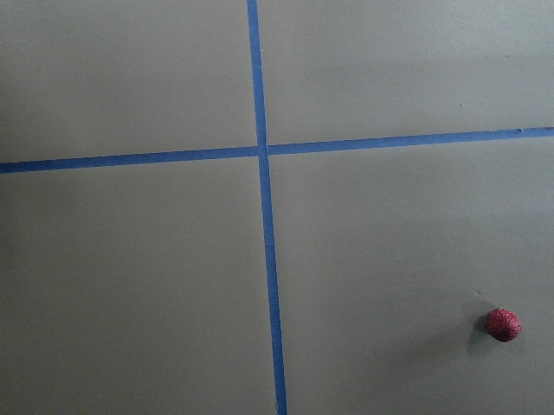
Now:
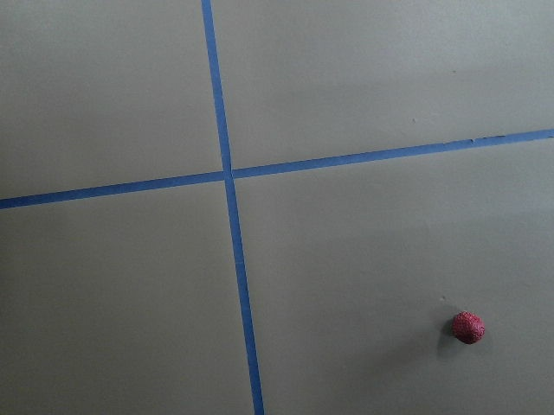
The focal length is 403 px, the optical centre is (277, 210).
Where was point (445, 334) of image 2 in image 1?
[477, 330]
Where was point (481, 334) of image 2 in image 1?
[518, 332]
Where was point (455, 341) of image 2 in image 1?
[488, 338]
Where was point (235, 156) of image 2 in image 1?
[271, 131]
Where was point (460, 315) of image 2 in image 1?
[496, 311]
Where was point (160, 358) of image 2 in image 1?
[182, 337]
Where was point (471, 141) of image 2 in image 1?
[519, 131]
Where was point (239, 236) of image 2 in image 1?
[270, 216]
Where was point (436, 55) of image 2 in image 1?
[489, 37]
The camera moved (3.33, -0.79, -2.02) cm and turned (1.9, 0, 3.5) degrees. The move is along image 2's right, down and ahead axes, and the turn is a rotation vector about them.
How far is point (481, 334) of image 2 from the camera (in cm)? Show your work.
In image 1: (518, 332)
Lens distortion: small
With the camera's turn undone = (518, 332) rotated by (-1.9, 0, -3.5) degrees = (528, 332)
Shift in x = 528 - 481 = 47 px
Pixels from centre = 528 - 277 = 251 px
Depth = (focal length × move right - pixels from centre × move ahead) / shift = (403 × 3.33 - 251 × (-2.02)) / 47 = (1341.99 - (-507.02)) / 47 = 1849.01 / 47 = 39.3 cm
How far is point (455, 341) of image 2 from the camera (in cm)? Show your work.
In image 1: (488, 338)
Lens distortion: small
With the camera's turn undone = (488, 338) rotated by (-1.9, 0, -3.5) degrees = (498, 340)
Shift in x = 498 - 455 = 43 px
Pixels from centre = 498 - 277 = 221 px
Depth = (focal length × move right - pixels from centre × move ahead) / shift = (403 × 3.33 - 221 × (-2.02)) / 43 = (1341.99 - (-446.42)) / 43 = 1788.41 / 43 = 41.6 cm
